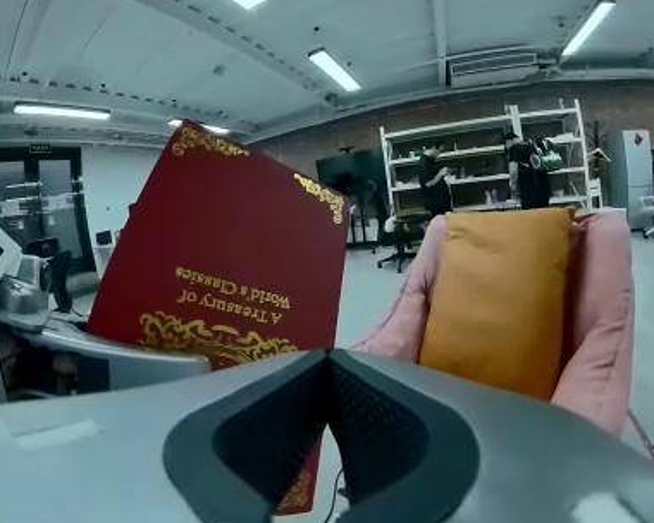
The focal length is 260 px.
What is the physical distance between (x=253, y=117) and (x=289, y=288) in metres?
5.49

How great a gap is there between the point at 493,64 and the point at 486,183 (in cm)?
180.5

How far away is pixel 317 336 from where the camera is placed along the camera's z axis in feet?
0.59

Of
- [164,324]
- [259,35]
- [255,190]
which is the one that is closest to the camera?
[164,324]

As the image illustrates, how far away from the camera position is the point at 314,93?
355.8 centimetres

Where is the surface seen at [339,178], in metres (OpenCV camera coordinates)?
(0.216, -1.422, 4.270)

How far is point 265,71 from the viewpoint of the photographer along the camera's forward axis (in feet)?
9.66

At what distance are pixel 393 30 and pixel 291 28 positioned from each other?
1.18 metres

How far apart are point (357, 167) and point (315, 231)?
13.946 ft

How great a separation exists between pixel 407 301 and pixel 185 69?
12.133 feet

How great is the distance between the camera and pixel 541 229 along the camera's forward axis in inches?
21.81

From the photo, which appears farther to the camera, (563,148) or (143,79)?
(563,148)

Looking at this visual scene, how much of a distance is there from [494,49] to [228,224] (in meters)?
4.28

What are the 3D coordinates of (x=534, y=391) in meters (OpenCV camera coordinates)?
(0.464, 0.311, 0.475)

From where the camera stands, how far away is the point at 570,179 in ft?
9.91

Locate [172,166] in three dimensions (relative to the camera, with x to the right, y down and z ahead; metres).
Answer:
(-0.109, -0.064, 0.161)

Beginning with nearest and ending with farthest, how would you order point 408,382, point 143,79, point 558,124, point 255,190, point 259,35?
point 408,382, point 255,190, point 259,35, point 143,79, point 558,124

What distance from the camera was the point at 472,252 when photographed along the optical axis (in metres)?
0.68

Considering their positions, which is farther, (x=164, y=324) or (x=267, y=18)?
(x=267, y=18)

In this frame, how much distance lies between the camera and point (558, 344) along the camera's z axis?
474 millimetres

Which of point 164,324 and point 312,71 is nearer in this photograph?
point 164,324

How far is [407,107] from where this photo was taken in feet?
12.80

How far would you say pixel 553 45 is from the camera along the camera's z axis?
6.942ft
